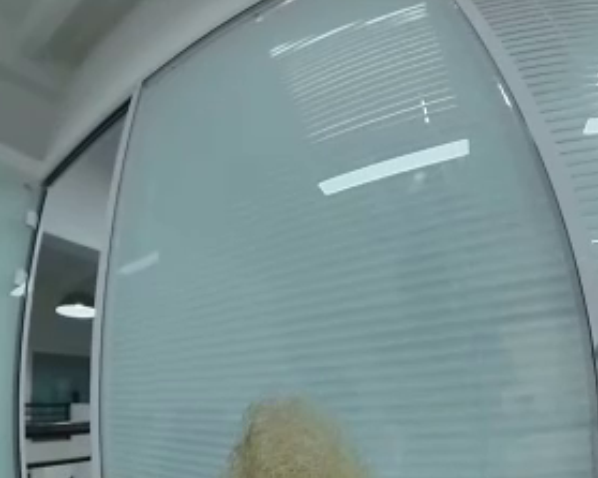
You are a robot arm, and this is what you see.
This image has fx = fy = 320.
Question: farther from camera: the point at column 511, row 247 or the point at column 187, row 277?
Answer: the point at column 187, row 277

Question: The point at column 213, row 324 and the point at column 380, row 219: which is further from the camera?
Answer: the point at column 213, row 324

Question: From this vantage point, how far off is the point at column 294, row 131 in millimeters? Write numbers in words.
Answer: seven hundred six millimetres

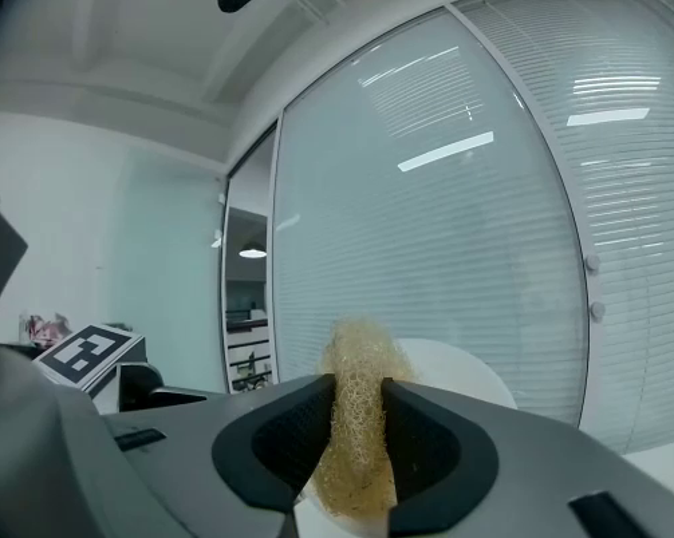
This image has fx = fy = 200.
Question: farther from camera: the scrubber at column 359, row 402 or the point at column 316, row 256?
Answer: the point at column 316, row 256

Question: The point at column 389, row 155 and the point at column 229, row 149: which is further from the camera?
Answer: the point at column 229, row 149

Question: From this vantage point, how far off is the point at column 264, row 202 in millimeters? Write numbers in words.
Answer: two thousand seventy-five millimetres

